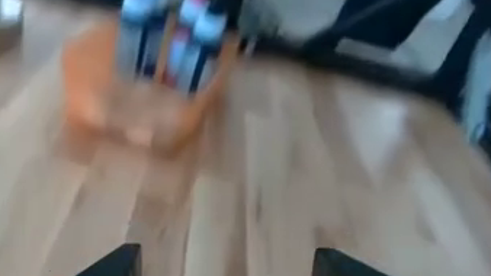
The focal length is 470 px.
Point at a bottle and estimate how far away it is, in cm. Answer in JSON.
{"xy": [201, 58], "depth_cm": 40.0}
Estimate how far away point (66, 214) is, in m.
0.34
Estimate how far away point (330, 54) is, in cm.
70.9
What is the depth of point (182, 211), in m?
0.37
